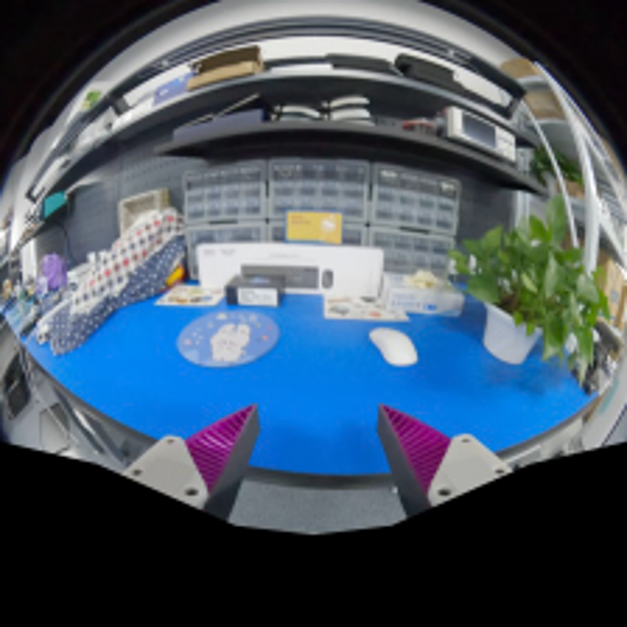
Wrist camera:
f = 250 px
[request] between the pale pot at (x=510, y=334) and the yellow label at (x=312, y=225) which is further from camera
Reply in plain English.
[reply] Probably the yellow label.
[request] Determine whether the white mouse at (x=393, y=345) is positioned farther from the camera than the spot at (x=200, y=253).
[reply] no
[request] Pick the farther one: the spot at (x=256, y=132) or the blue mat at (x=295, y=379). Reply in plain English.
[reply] That would be the spot at (x=256, y=132).
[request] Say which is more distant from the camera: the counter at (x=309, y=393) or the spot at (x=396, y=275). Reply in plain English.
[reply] I think the spot at (x=396, y=275).
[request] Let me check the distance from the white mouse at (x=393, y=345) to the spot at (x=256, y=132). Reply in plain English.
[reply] Somewhere around 56.2 centimeters.
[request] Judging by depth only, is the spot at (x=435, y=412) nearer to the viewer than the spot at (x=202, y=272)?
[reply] yes
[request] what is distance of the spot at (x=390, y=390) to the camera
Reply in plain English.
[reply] The spot at (x=390, y=390) sits about 35.6 centimeters away.
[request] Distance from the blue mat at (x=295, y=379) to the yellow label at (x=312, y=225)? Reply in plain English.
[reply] Best guess: 39.7 centimeters.
